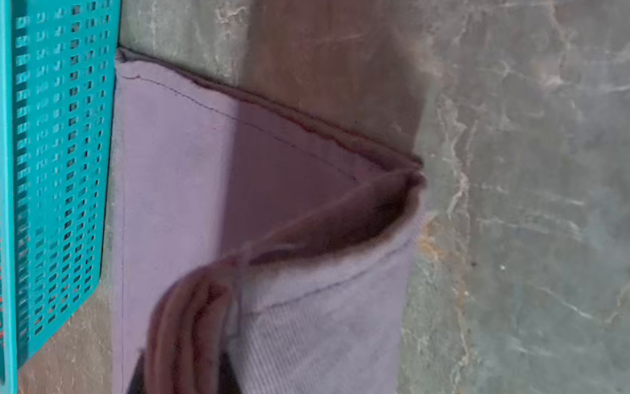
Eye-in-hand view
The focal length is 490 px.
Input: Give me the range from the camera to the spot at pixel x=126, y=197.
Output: ~369mm
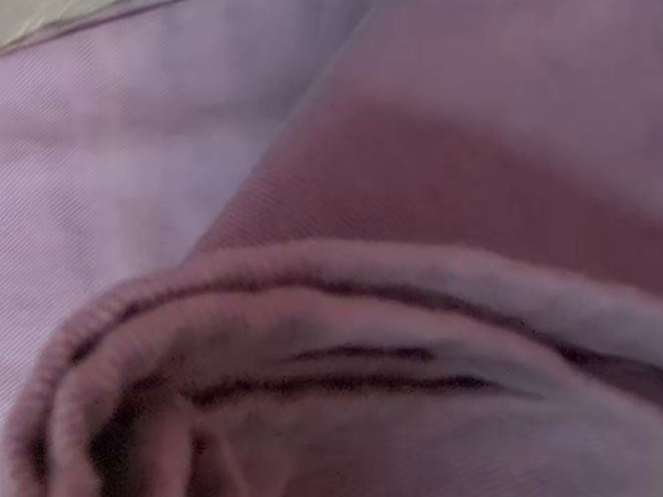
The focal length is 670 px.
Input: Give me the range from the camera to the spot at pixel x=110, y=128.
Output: ~216mm
